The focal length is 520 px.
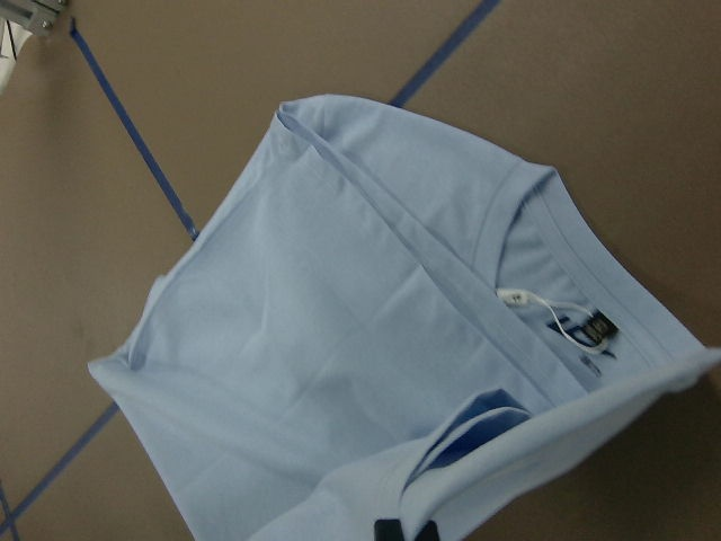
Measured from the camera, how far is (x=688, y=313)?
0.27 metres

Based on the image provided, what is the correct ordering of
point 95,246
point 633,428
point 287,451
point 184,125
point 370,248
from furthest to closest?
1. point 95,246
2. point 184,125
3. point 287,451
4. point 370,248
5. point 633,428

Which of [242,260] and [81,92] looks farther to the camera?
[81,92]

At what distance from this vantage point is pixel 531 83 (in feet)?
1.04

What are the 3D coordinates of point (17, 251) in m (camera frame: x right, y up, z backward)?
(-0.384, 0.019, -0.579)

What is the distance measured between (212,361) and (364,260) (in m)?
0.16

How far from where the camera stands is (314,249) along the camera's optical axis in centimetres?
38.6

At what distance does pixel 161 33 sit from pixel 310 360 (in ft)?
1.10

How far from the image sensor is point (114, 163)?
0.51 m

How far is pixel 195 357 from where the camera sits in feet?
1.44

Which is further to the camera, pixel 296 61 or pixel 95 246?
pixel 95 246

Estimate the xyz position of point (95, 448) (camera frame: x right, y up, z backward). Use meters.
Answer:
(-0.255, -0.171, -0.497)

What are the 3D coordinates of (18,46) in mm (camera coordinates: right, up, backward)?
(-391, 253, -590)

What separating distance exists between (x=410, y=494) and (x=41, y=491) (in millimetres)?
510

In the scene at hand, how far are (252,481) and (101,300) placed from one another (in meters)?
0.24

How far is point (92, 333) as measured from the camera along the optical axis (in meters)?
0.51

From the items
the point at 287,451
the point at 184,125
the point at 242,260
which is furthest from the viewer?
the point at 184,125

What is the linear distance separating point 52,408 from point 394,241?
0.42 meters

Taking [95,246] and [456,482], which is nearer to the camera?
[456,482]

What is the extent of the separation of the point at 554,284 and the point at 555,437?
114 mm

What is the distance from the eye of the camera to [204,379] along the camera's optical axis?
43.3 centimetres

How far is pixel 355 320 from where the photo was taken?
0.37m

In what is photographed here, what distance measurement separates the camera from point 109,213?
1.652 ft
